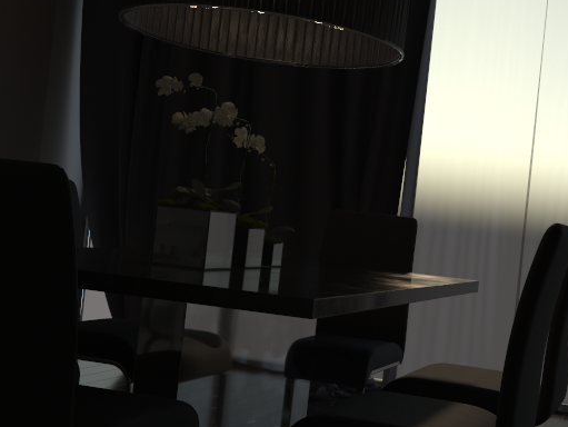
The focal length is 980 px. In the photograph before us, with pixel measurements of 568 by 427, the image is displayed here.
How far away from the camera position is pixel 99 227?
5.87 metres

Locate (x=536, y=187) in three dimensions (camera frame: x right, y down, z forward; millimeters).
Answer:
(1376, -145, 5234)

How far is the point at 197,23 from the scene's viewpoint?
280 cm

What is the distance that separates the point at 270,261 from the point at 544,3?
3.02m

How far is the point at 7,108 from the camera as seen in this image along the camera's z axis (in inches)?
210

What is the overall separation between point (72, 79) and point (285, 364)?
330 centimetres

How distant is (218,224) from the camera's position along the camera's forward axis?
2561 mm

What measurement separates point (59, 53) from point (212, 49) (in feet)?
8.93

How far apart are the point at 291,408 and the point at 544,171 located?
2667 millimetres

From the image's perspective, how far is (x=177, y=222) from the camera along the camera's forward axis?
2549mm

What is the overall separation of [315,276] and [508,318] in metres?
2.81

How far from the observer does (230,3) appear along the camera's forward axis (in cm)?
249

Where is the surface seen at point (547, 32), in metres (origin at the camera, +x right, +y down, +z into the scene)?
(1.44, -1.00, 5.25)

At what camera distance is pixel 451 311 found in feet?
17.7

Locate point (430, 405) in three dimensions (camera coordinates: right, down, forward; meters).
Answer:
(0.36, 0.47, 2.39)

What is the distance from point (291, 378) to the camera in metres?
3.12

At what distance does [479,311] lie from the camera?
17.4ft

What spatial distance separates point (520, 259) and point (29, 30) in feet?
9.40

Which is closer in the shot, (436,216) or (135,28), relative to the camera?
(135,28)

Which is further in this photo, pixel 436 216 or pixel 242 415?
pixel 436 216
